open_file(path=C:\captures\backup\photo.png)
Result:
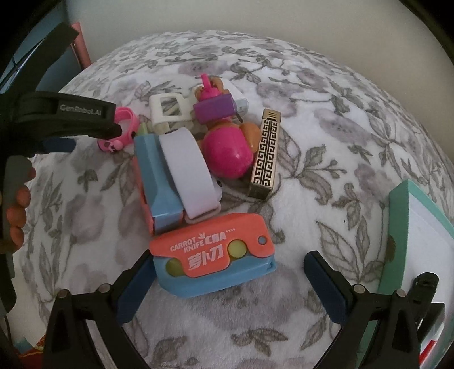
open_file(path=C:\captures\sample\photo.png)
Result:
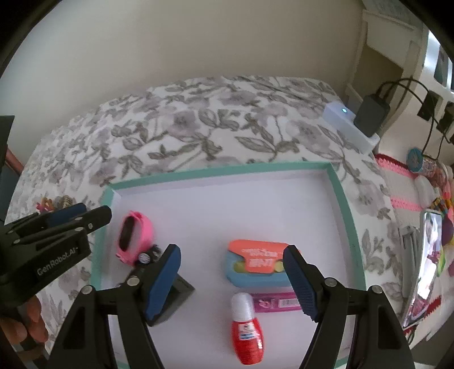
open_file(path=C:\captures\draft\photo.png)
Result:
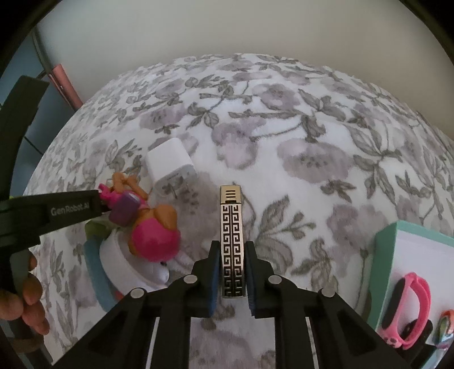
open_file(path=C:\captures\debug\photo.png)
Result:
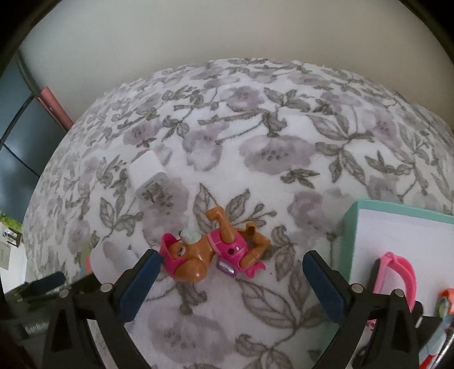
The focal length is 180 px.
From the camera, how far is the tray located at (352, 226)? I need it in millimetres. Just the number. 101
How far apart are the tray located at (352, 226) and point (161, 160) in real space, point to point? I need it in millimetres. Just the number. 211
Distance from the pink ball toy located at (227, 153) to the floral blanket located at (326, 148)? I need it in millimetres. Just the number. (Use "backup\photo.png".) 107
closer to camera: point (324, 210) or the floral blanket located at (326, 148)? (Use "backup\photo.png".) point (324, 210)
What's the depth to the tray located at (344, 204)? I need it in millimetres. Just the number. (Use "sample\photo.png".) 165
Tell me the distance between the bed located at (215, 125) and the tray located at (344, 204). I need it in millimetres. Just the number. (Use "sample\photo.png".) 224
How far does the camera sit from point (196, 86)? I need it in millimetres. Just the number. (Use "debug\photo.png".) 279
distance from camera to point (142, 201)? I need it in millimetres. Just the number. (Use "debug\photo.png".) 179
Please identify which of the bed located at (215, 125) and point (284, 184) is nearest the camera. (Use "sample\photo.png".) point (284, 184)
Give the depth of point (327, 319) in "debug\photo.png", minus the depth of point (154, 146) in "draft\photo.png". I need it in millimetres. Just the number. -98
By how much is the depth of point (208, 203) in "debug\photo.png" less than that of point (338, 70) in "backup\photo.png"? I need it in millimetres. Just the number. 72
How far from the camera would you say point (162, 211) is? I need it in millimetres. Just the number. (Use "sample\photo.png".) 202
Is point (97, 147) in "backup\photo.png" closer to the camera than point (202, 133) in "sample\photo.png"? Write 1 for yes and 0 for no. 1
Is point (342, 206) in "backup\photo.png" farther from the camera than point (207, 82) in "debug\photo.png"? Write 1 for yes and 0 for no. 0
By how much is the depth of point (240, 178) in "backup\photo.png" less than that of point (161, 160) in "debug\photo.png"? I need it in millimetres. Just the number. 70
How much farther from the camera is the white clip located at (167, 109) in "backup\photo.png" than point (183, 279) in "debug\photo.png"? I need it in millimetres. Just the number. 25
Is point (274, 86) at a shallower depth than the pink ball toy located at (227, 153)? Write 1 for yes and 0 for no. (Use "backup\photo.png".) 0
